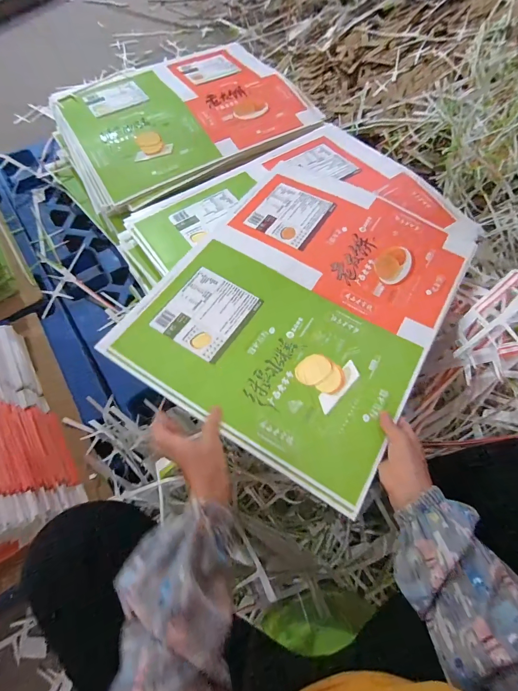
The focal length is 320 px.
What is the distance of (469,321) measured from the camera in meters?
0.624

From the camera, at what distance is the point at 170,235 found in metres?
0.772

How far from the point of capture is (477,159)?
43.53 inches

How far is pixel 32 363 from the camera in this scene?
78.3 cm

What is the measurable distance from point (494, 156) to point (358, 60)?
707mm

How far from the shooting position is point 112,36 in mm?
1665

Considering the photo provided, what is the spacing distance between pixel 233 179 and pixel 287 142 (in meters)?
0.203

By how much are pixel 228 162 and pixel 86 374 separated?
640 mm

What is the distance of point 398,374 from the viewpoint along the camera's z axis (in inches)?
21.33

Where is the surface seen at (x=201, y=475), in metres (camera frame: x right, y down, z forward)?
(-0.068, 0.154, 0.385)

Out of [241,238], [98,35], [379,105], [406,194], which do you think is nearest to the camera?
[241,238]

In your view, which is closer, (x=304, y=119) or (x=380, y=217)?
(x=380, y=217)

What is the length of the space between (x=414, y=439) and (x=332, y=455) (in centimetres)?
11.5

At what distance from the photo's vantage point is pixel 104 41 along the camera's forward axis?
1.682 metres

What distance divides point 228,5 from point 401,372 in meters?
2.218

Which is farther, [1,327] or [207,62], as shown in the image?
[207,62]

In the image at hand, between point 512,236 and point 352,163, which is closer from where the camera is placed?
point 352,163

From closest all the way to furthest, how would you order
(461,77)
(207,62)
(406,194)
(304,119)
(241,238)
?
(241,238) < (406,194) < (304,119) < (207,62) < (461,77)

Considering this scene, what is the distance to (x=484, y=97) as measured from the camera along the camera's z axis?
1.094m

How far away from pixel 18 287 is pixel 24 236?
21.4cm

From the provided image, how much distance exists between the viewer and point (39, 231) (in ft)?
3.085

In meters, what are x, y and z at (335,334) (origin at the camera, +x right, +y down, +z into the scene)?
(0.137, -0.020, 0.584)

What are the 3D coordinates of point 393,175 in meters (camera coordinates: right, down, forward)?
(0.320, -0.403, 0.772)
